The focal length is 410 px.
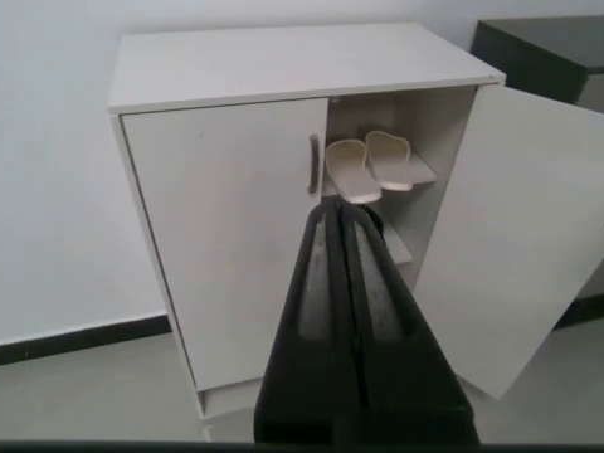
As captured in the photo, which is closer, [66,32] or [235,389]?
[66,32]

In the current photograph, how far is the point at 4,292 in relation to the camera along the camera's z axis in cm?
91.9

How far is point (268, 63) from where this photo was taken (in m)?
0.554

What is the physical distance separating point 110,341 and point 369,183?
818 millimetres

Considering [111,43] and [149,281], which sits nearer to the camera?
[111,43]

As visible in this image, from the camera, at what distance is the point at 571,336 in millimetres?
1199

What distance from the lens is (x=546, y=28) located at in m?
0.769

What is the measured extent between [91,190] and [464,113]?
69.0cm

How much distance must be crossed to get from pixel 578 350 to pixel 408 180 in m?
0.872

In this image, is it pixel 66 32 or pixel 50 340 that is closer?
pixel 66 32

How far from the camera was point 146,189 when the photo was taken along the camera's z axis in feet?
1.687

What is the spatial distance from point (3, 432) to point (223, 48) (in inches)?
37.43

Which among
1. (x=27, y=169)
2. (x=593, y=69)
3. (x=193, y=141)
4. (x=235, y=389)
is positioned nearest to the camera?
(x=193, y=141)

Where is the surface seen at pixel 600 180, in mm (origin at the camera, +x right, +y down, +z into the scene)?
(398, -61, 552)

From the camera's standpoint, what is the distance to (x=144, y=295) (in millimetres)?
1034

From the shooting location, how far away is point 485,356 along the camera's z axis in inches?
33.27

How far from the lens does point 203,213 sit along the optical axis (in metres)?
0.564

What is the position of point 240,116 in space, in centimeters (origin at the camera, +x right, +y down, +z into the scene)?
(-7.1, -12.9, 49.1)

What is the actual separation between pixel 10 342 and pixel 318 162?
93.7 centimetres

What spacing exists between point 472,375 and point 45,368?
102.5 centimetres

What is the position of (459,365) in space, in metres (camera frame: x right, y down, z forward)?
(0.343, 0.302, 0.900)

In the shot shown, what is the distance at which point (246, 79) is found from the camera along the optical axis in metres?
0.506

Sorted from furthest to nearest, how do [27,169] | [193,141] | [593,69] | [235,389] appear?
[235,389]
[27,169]
[593,69]
[193,141]
